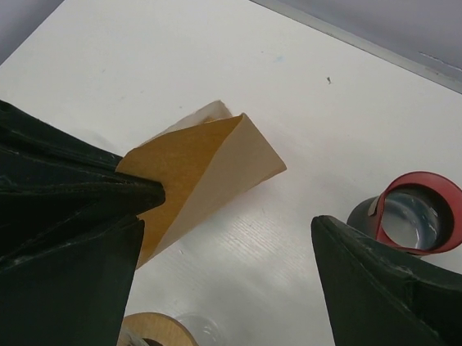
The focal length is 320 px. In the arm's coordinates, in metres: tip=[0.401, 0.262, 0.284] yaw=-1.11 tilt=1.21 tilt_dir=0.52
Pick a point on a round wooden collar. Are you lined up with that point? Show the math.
Round wooden collar: pixel (161, 329)
Where the gripper would land if it went straight down: (263, 265)
Offset right in the picture ≈ -0.075 m
Offset up in the picture ≈ -0.062 m
Picture right, in the arm's axes = (cos(yaw), sin(yaw)) = (cos(-1.11), sin(-1.11)) = (0.445, -0.896)
Picture up, in the arm's axes = (-sin(yaw), cos(yaw)) = (0.896, 0.445)
Move = offset right * picture right + offset up * picture up = -0.075 * (0.445, -0.896) + (-0.062) * (0.896, 0.445) = (-0.089, 0.040) m
Goal = tip + move = (0.401, 0.262) + (-0.089, 0.040) = (0.312, 0.302) m
Distance to move = sqrt((-0.089)^2 + 0.040^2) = 0.098 m
Lined up (within 0.02 m)? 0.098 >= 0.02, so no
